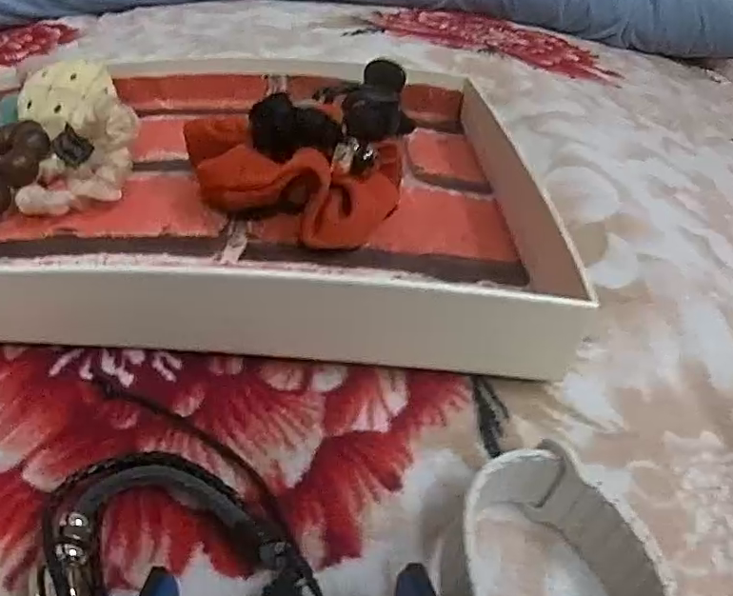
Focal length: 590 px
* **the spot at 445,488 camera depth:** 159 millimeters.
* **camera range to the spot at 116,199:** 257 millimeters.
* **estimated depth of the spot at 413,187:** 291 millimeters.
* **distance between the spot at 445,488 and the spot at 413,187:** 171 millimeters.
* **the spot at 0,407 depth:** 161 millimeters.
* **distance the spot at 657,524 to the spot at 0,407:** 213 millimeters.
* **camera range to the spot at 254,298:** 169 millimeters.
